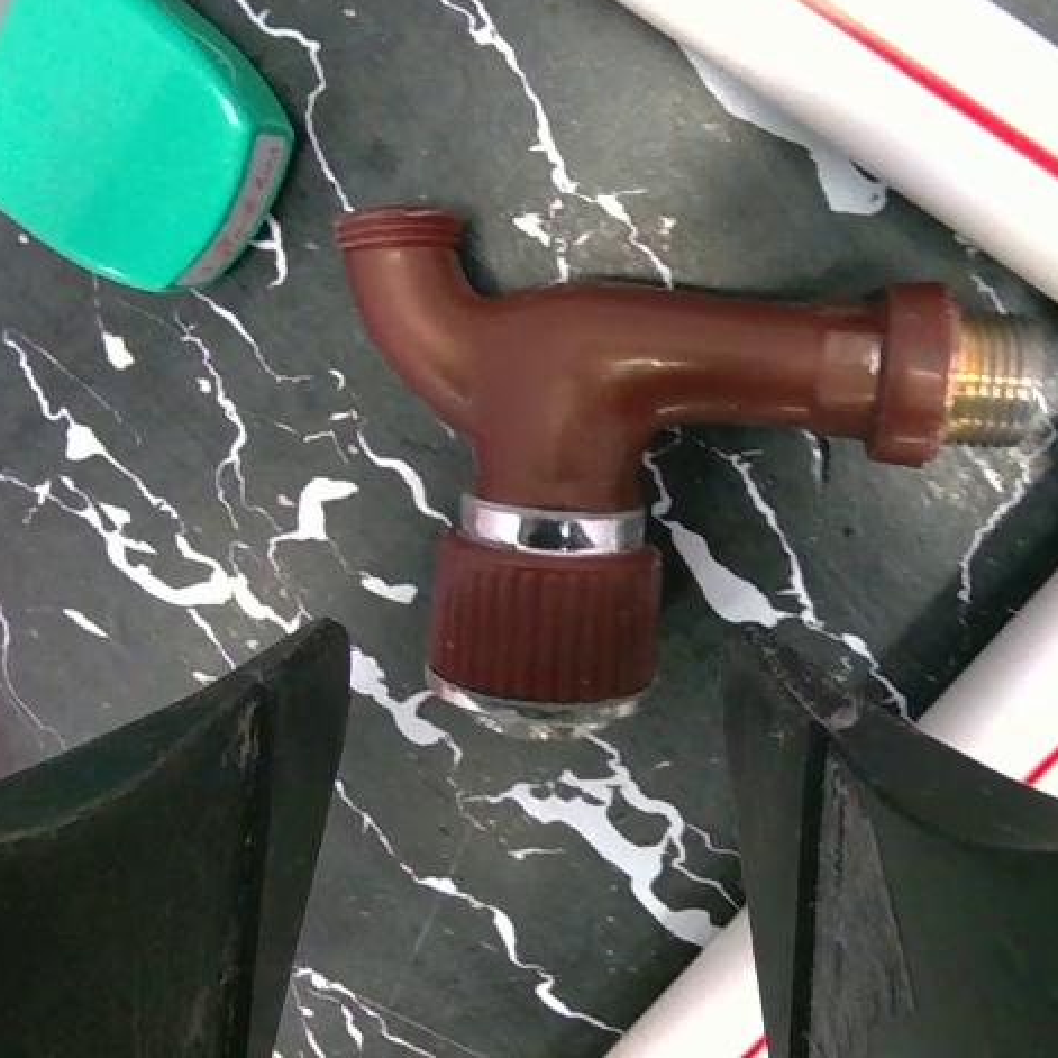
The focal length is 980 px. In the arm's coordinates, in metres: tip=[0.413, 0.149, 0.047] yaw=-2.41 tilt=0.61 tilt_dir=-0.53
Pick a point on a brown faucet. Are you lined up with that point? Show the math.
Brown faucet: pixel (569, 367)
Where the gripper would land if lowered straight down: (530, 644)
Gap right in the image: about 0.004 m
Gap up in the image: about 0.041 m
Image right, in the arm's axes = (cos(yaw), sin(yaw)) = (cos(-2.41), sin(-2.41)) = (-0.744, -0.668)
Image up, in the arm's axes = (-sin(yaw), cos(yaw)) = (0.668, -0.744)
Move = gap right * image right + gap up * image up = 0.004 * (-0.744, -0.668) + 0.041 * (0.668, -0.744) = (0.024, -0.033) m
Goal = tip + move = (0.413, 0.149) + (0.024, -0.033) = (0.437, 0.116) m
Length of the move = sqrt(0.024^2 + (-0.033)^2) = 0.041 m
Lined up (within 0.02 m)? 0.041 >= 0.02, so no
